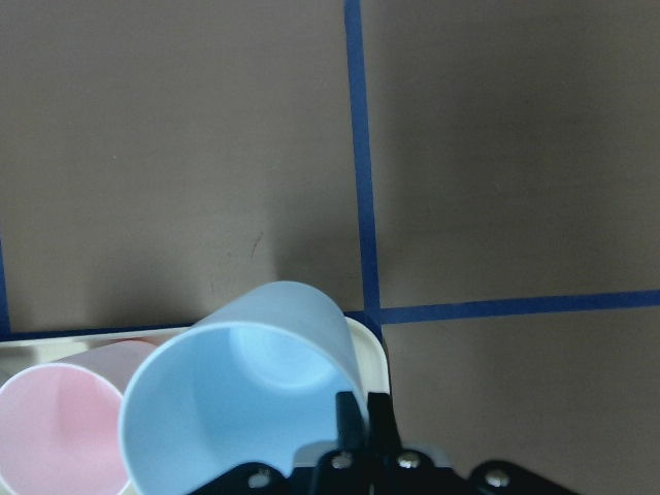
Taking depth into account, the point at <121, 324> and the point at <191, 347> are 5.5 in apart.
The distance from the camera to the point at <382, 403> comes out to 5.8 in.
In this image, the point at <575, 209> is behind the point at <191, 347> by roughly 3.9 in.
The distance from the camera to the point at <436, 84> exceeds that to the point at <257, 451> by 3.8 in.
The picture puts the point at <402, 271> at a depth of 11.7 in.
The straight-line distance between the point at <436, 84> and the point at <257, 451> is 8.8 in.
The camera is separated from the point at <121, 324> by 12.1 in.
